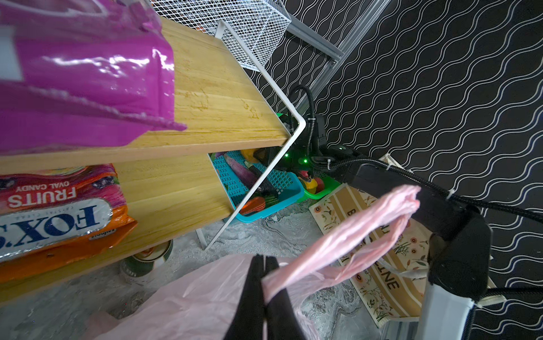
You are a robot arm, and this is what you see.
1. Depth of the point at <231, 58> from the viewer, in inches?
Looks like 10.7in.
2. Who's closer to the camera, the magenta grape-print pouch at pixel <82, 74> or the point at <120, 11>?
The magenta grape-print pouch at pixel <82, 74> is closest.
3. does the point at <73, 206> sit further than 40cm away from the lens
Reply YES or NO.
NO
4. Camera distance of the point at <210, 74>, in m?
Roughly 0.212m.
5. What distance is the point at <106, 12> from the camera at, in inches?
3.4in from the camera.
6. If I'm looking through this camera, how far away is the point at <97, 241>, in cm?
Somewhere near 20.1cm.
